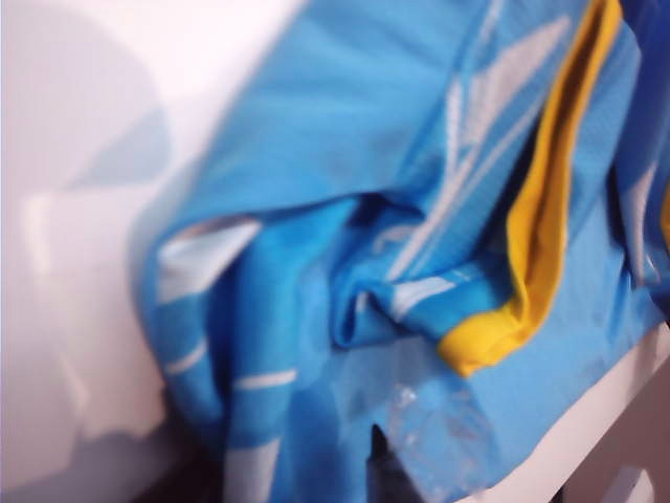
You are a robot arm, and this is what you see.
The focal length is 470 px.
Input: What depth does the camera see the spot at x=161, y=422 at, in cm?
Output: around 10.0 centimeters
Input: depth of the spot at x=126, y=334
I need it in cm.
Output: around 9.3 centimeters
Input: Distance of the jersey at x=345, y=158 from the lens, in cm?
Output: around 10.0 centimeters
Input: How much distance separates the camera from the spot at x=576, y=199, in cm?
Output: around 17.9 centimeters
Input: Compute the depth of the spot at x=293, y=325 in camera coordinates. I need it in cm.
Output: around 9.5 centimeters
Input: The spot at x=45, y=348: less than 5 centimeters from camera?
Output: no
